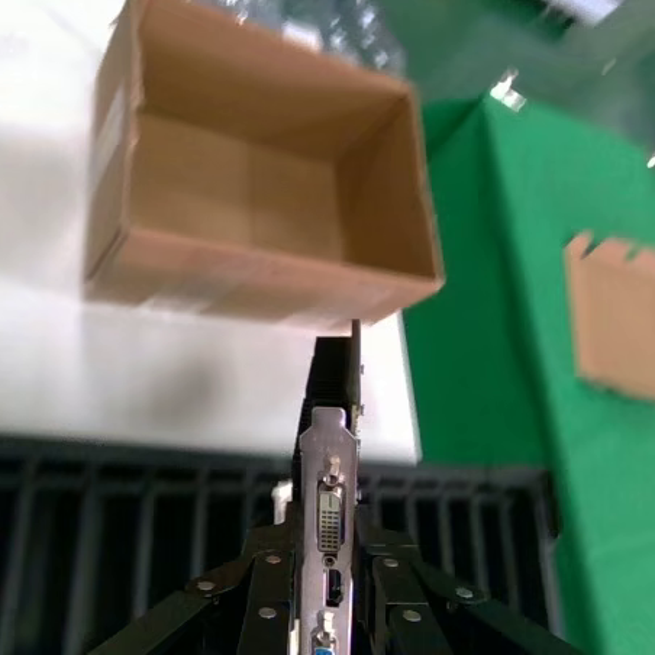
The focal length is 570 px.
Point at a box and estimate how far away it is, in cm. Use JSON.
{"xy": [258, 184], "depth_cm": 67.5}
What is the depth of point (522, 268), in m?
0.942
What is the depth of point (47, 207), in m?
0.550
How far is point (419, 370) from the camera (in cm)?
107.4
